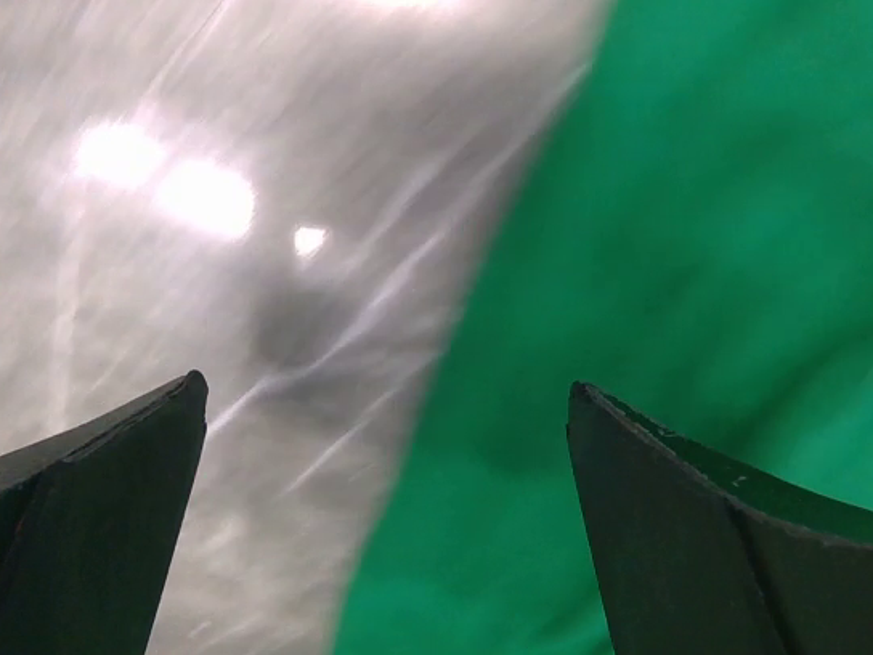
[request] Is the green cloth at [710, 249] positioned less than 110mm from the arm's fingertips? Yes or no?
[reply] yes
